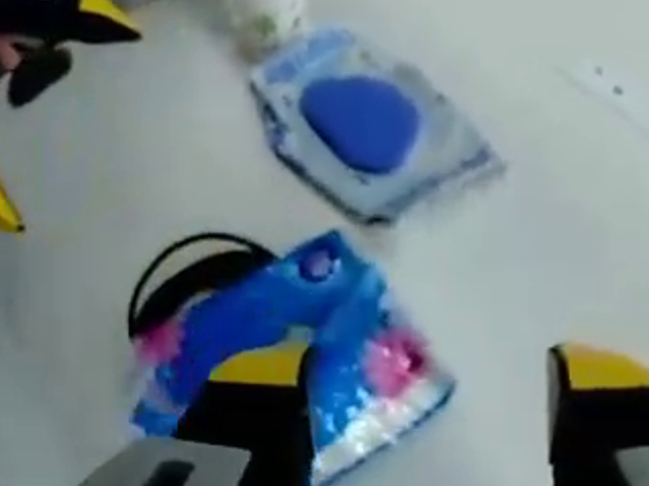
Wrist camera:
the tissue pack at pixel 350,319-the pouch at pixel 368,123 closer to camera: The tissue pack
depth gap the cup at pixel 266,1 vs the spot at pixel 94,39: 10.7cm
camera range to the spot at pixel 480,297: 22.9cm
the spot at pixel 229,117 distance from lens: 34.2cm
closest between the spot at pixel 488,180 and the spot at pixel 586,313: The spot at pixel 586,313
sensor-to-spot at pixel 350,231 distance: 26.5cm
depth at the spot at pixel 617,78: 32.2cm
